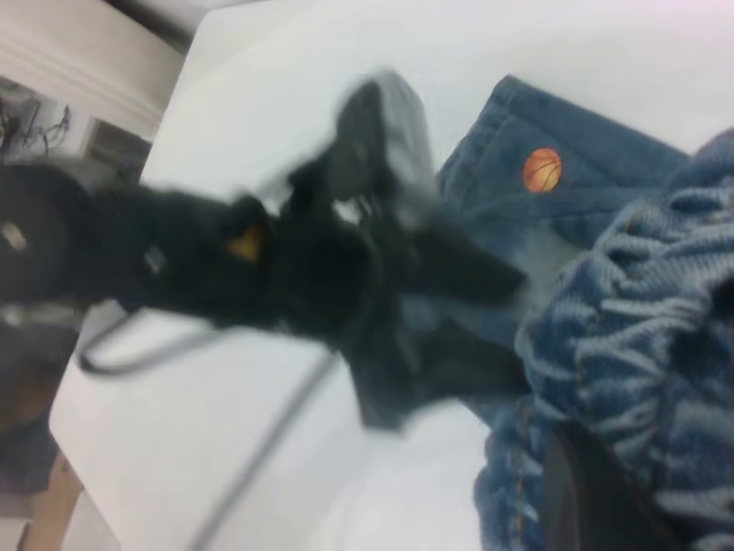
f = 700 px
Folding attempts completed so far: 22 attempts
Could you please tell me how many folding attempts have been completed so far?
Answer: So far, 22 folding attempts have been completed.
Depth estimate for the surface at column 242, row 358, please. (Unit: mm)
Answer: It's about 660 mm away.
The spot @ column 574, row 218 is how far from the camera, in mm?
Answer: Depth: 406 mm.
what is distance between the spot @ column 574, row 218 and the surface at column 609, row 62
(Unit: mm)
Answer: 108 mm or so.
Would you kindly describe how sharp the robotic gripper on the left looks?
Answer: The gripper on the left looks blurry.
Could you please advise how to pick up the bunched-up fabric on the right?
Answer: Pinch a raised fold firmly and lift it slowly so that the fabric doesn't slip or snag.
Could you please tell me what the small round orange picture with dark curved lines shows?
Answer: A basketball
